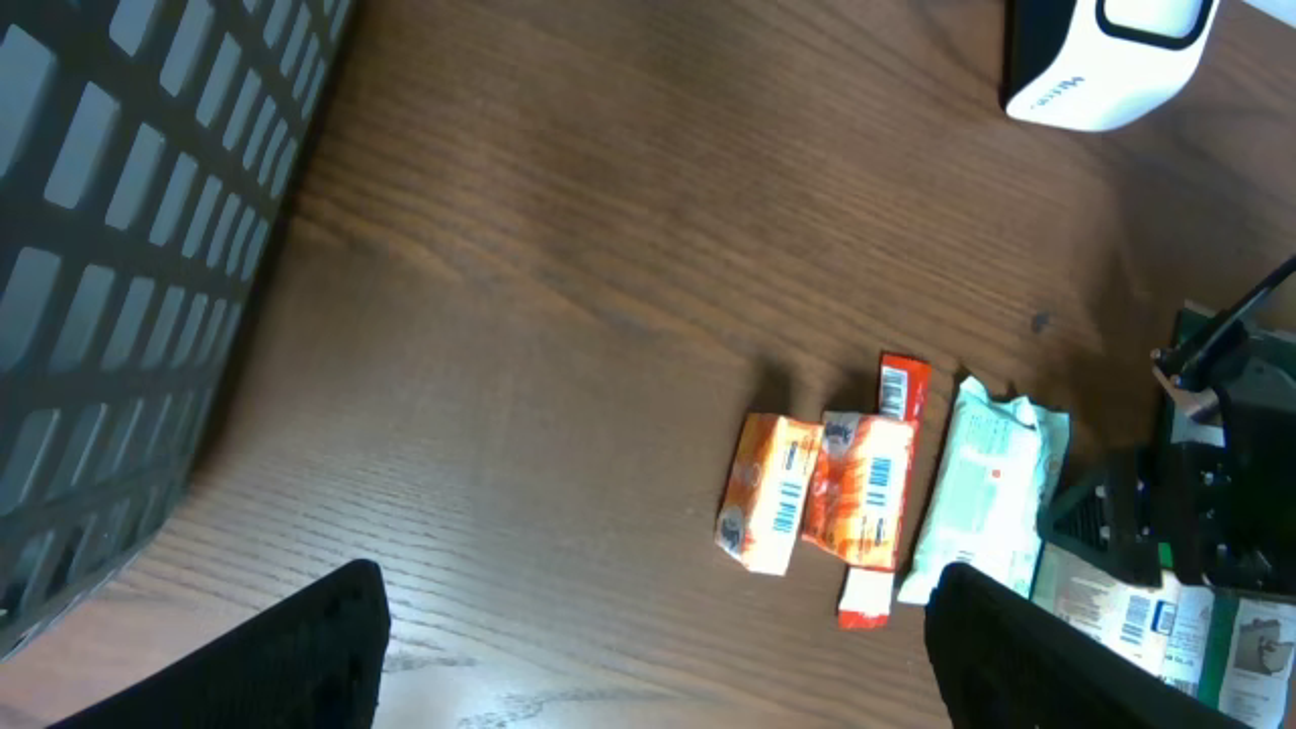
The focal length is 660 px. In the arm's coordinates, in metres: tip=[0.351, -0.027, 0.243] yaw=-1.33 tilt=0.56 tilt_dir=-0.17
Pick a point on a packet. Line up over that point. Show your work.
Packet: pixel (776, 456)
Going straight down, the gripper lands at: (530, 454)
Offset right in the image ≈ 0.112 m
Offset up in the image ≈ 0.002 m
Image right, in the arm's axes = (cos(yaw), sin(yaw)) = (cos(-1.33), sin(-1.33)) = (0.238, -0.971)
Image up, in the arm's axes = (-sin(yaw), cos(yaw)) = (0.971, 0.238)
Move = offset right × image right + offset up × image up = 0.112 × (0.238, -0.971) + 0.002 × (0.971, 0.238) = (0.029, -0.108) m
New position = tip + move = (0.351, -0.027) + (0.029, -0.108) = (0.380, -0.135) m
Distance to move = √(0.029² + (-0.108)²) = 0.112 m
Already lined up (within 0.02 m)? 0.112 ≥ 0.02, so no
